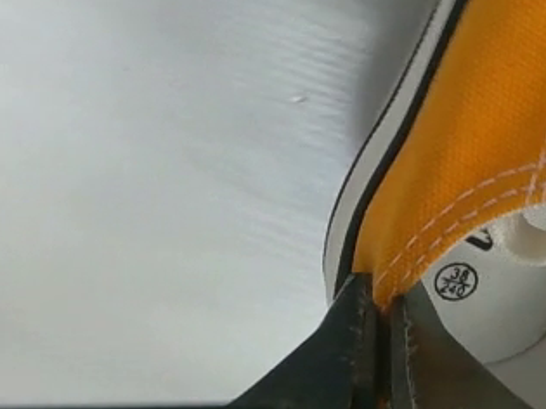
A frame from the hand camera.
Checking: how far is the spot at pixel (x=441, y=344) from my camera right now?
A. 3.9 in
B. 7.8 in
A
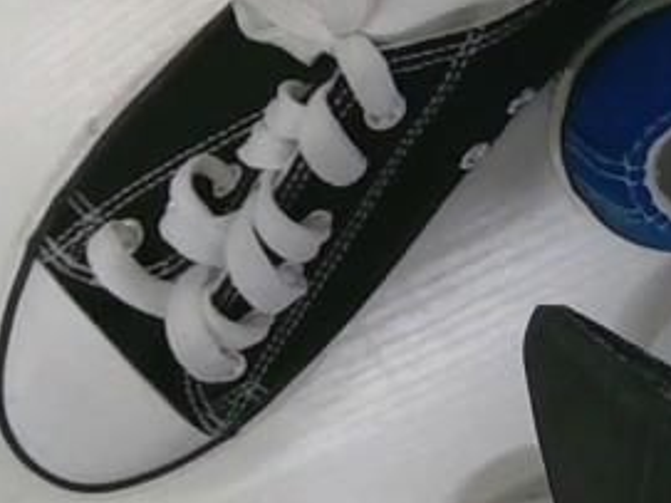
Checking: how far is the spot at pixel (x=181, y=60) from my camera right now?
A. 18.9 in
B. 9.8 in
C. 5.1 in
B
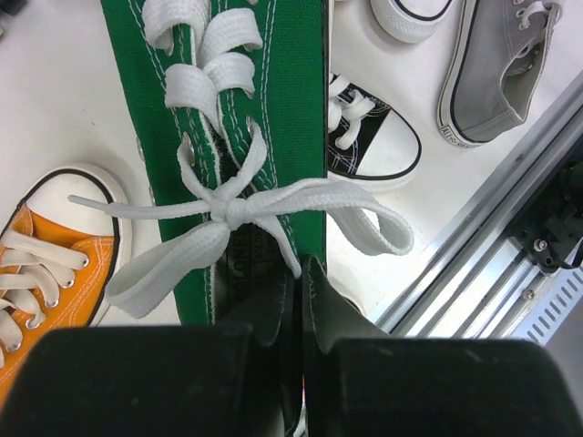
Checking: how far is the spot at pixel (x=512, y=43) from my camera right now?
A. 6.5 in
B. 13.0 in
B
